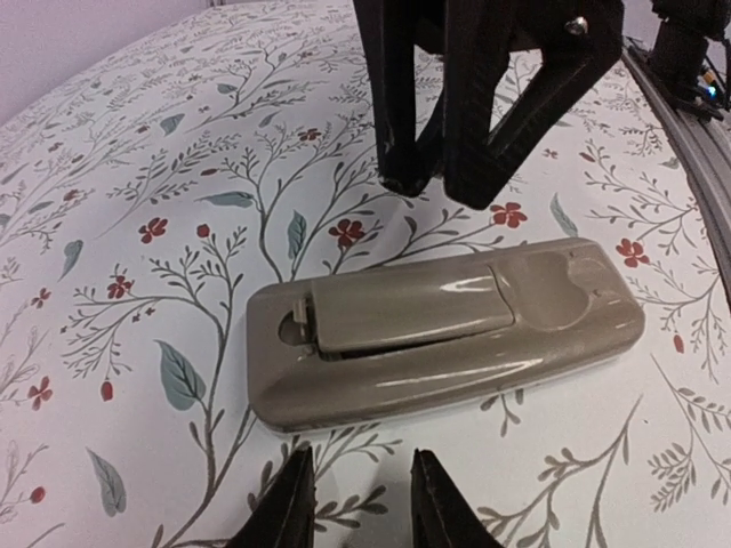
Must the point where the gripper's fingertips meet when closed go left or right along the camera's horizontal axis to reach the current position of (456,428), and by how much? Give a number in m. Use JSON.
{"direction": "right", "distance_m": 0.028}

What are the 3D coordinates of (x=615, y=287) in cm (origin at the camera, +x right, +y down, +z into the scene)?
(8.4, 0.6, 11.1)

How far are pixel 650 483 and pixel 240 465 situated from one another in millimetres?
128

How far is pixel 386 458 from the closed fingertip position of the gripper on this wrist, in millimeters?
11

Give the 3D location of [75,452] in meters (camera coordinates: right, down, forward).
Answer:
(-0.099, 0.064, 0.099)

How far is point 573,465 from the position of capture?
9.6 centimetres

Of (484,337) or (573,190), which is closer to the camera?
(484,337)

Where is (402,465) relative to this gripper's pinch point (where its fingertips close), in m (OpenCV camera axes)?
(0.011, 0.004, 0.007)

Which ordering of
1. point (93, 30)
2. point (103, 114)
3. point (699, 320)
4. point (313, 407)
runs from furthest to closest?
point (93, 30) → point (103, 114) → point (699, 320) → point (313, 407)

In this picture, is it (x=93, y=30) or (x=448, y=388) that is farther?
(x=93, y=30)

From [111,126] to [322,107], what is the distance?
7.10 inches

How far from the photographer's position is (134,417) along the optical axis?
0.110 meters

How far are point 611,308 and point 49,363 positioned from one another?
210mm

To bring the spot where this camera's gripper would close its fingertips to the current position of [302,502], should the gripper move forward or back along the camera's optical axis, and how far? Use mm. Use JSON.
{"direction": "back", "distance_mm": 20}

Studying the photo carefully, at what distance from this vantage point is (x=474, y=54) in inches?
3.04

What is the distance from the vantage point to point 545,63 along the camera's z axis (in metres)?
0.098

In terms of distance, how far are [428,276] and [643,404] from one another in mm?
90

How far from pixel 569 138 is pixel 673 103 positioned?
189 mm

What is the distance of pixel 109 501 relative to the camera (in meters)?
0.090

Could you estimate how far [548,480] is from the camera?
0.307 ft

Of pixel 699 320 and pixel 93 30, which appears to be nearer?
pixel 699 320

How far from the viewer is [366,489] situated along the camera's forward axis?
0.096 m

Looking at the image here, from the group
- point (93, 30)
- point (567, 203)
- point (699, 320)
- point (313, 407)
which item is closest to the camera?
point (313, 407)

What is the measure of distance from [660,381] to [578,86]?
106 millimetres

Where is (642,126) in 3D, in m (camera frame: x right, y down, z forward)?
(0.219, -0.111, 0.236)

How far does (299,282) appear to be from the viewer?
0.119 metres

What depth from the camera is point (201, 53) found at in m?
0.369
